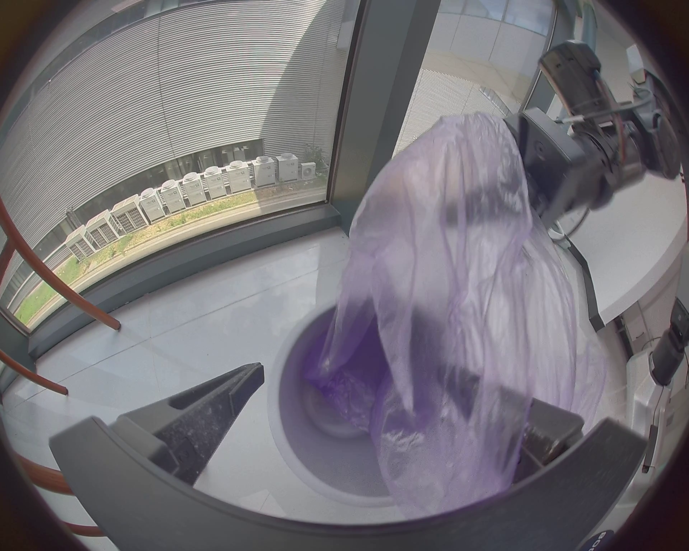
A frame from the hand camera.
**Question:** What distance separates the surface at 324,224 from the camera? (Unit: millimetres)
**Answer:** Looks like 600 mm.

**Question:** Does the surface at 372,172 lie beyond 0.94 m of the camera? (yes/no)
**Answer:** No

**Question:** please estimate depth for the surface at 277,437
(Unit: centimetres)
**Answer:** I'd estimate 11.8 cm.

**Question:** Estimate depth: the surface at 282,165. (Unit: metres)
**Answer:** About 0.454 m from the camera.

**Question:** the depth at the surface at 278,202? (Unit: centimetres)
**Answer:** Approximately 53.9 cm.

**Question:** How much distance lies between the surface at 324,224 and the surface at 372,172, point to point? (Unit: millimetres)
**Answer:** 234 mm

